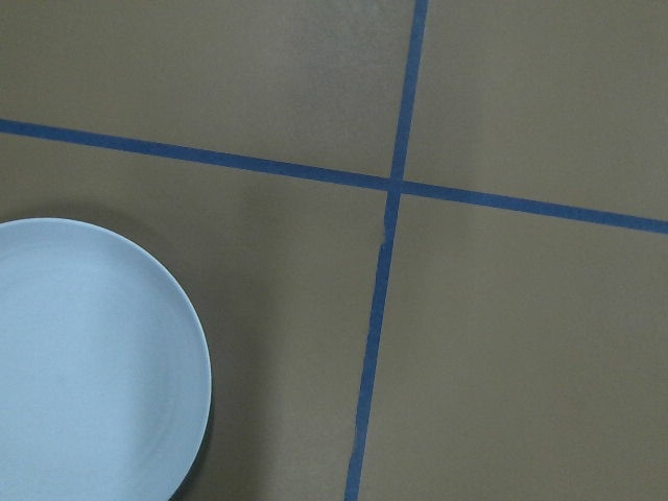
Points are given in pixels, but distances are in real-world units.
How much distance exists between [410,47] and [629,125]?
187mm

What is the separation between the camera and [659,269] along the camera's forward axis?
0.382 metres

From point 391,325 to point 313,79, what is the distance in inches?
7.77

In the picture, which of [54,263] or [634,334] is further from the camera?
[634,334]

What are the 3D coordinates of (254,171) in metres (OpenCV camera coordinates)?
(-0.061, -0.058, 0.365)

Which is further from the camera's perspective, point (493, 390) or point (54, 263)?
point (493, 390)

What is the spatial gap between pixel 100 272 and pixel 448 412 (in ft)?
0.911

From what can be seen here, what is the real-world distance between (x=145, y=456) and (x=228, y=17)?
1.087ft

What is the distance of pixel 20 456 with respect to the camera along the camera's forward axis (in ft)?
1.113

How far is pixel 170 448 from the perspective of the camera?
13.48 inches

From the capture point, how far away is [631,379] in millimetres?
377

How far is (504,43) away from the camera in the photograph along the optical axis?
0.380 m

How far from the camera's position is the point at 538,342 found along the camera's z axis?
37.3 cm

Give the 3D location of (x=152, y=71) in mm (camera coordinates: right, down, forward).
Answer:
(-137, -134, 362)

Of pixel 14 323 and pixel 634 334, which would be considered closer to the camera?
pixel 14 323

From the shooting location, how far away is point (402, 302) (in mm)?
368

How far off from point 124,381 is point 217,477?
0.098m

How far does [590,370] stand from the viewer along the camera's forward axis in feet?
1.231

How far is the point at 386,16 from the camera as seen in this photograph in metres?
0.374

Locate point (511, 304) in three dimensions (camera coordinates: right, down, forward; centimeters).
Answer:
(13.8, 4.3, 37.3)

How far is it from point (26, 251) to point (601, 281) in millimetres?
429
